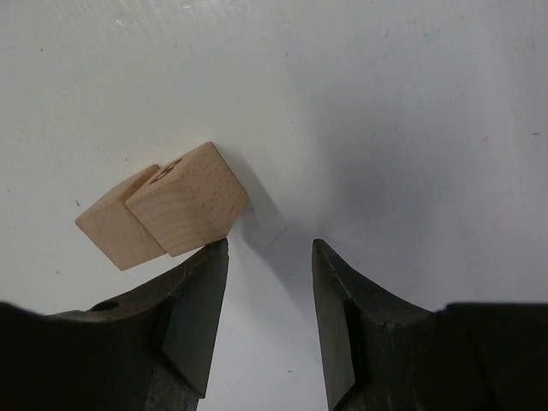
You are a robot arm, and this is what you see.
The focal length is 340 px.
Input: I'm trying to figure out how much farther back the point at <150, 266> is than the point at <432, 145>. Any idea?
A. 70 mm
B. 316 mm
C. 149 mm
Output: A.
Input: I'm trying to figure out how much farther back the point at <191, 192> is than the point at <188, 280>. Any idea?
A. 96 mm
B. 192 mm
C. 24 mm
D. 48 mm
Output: C.
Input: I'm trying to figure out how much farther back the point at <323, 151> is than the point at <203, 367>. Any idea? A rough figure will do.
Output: 22 mm
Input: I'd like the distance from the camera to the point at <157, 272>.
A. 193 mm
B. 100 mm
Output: A.
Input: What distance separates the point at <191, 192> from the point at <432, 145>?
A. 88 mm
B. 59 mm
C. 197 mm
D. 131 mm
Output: A.
